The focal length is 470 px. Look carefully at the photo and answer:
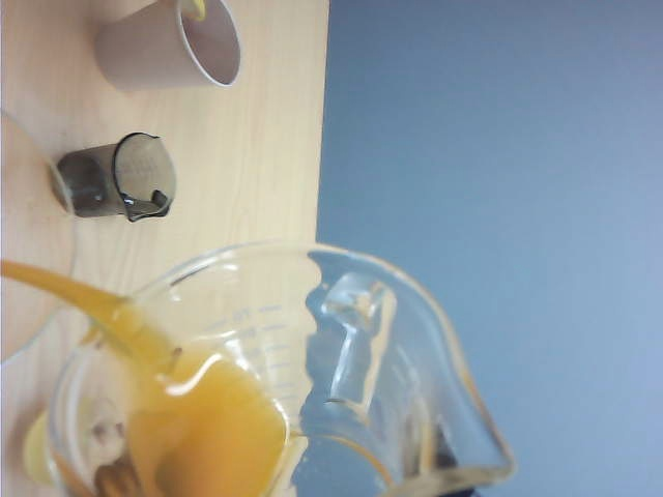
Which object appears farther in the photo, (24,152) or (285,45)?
(285,45)

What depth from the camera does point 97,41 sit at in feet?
1.210

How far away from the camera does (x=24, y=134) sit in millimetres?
314

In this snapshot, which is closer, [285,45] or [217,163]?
[217,163]

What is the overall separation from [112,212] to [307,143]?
425 millimetres

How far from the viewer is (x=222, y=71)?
38.8 centimetres

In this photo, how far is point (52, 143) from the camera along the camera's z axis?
0.333m

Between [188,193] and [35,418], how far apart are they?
231mm

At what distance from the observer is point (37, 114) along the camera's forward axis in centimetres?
32.4

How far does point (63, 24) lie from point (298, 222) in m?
0.388

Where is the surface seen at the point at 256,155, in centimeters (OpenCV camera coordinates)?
(-10.1, -11.3, 58.5)

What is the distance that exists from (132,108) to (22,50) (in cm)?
9.6

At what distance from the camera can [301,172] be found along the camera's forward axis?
0.701m

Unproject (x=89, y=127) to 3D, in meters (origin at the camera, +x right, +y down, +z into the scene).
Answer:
(-0.190, -0.091, 0.363)

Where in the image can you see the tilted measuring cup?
(342,352)

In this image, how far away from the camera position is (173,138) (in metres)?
0.448

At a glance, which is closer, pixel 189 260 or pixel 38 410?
pixel 38 410

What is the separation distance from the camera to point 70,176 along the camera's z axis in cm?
32.7
